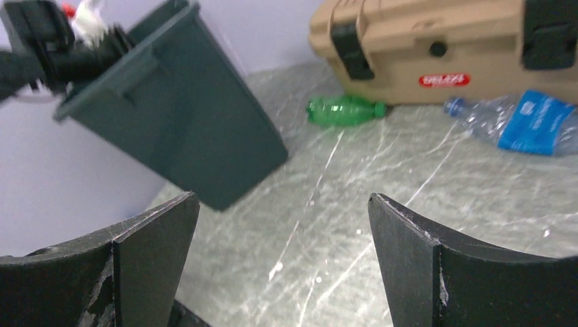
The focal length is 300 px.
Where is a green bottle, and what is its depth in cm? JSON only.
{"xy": [347, 110], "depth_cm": 59.6}
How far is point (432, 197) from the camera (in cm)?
43.5
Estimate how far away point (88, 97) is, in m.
0.41
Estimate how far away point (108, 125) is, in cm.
44.4
